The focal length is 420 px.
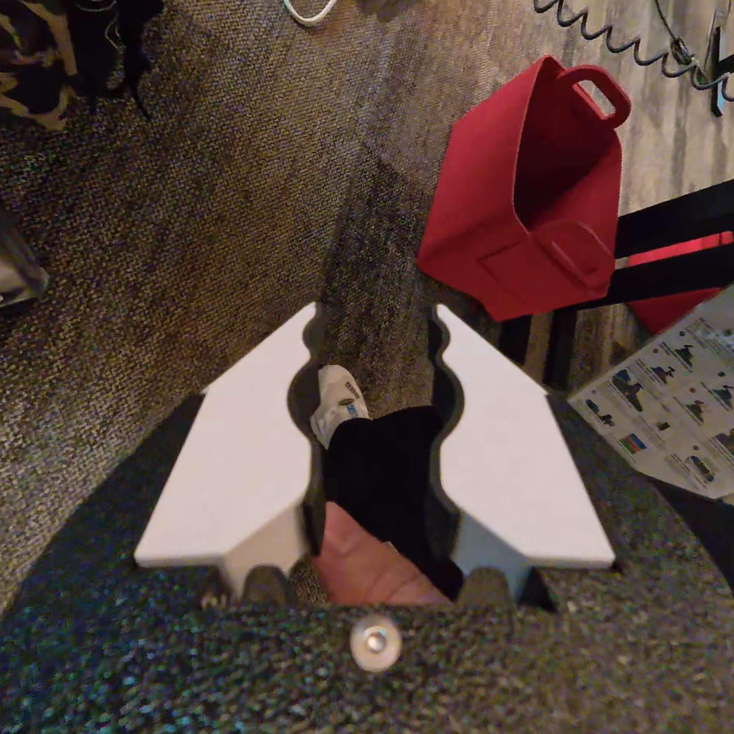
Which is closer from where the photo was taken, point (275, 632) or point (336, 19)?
point (275, 632)

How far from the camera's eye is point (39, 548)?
0.54 meters

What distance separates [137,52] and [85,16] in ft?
0.43

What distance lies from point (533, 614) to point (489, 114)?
3.212 feet

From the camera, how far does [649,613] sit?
2.23 inches

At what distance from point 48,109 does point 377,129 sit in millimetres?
614

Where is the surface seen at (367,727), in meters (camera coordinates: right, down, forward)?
(0.000, 0.037, 0.045)

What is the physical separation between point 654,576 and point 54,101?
572 millimetres

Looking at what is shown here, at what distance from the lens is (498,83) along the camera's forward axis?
1.10 meters

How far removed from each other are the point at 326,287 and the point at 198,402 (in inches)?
27.74

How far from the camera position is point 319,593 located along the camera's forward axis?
73.7 cm

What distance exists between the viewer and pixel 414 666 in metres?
0.05

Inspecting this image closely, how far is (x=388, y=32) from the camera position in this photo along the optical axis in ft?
2.95

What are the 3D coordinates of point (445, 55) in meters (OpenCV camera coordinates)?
(0.192, -0.766, 0.996)

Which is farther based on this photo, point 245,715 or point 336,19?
point 336,19

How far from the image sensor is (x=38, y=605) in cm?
5.9

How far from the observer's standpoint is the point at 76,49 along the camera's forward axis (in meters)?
0.38

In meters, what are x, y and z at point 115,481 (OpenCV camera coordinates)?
(-0.044, 0.020, 0.076)

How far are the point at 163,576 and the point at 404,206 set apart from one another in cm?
92.5

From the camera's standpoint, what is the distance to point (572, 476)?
7.5 cm
